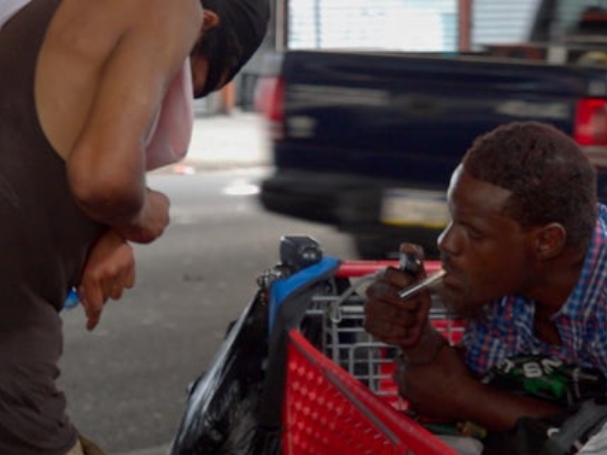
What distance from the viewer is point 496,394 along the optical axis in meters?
2.96

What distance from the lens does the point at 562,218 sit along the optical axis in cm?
300

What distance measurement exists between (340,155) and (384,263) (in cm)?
447

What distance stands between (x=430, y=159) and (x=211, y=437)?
4.65m

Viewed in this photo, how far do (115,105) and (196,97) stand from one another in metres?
0.37

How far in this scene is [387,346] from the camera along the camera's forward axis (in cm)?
341

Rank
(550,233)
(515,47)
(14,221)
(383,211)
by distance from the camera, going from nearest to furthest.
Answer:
(14,221)
(550,233)
(383,211)
(515,47)

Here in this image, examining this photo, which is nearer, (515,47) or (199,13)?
(199,13)

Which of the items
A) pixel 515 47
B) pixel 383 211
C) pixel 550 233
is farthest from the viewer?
pixel 515 47

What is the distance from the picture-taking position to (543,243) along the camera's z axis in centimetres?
301

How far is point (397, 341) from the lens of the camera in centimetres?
307

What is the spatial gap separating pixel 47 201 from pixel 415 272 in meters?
0.80

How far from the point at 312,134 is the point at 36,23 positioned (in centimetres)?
579

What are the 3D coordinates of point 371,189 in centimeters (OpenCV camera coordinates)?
(32, -18, 801)

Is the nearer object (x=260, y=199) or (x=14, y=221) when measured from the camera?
(x=14, y=221)

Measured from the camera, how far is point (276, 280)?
337 cm

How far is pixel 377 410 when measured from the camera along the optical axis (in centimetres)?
279

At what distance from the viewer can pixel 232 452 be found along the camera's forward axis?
3214mm

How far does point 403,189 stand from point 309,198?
693 millimetres

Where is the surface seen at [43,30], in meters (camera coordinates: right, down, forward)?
(-0.39, -0.29, 2.56)

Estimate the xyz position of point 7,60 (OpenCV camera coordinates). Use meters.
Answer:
(-0.44, -0.25, 2.55)

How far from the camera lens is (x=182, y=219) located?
11833 mm

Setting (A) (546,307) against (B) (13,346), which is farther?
(A) (546,307)
